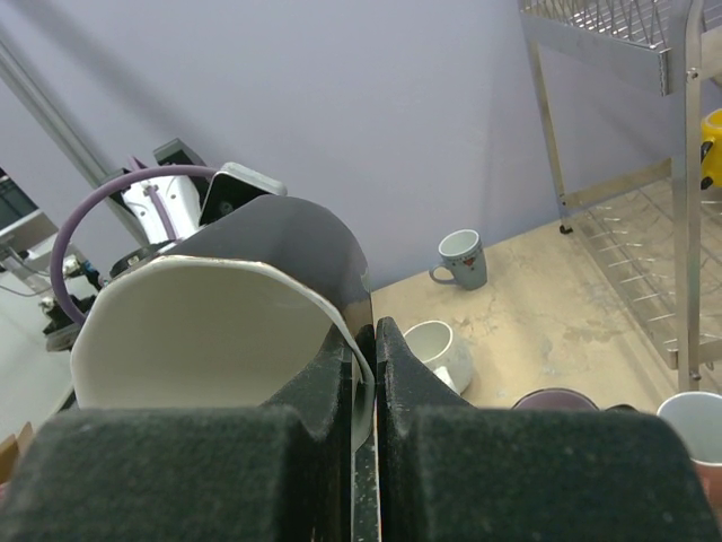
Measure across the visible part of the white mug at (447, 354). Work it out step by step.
Actual span ≈ 10.1 cm
Edges: (415, 325), (471, 377)
Span in the image = √((471 − 415)² + (377 − 325)²) = 76 px
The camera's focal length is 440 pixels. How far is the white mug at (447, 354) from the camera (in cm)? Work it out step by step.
Distance = focal length × actual span / span in the image = 440 × 10.1 / 76 = 58.5 cm
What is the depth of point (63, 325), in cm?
161.3
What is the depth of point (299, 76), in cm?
70.9
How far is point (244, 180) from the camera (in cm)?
25.6
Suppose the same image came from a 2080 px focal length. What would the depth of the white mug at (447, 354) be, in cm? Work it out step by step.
Distance = focal length × actual span / span in the image = 2080 × 10.1 / 76 = 276.4 cm
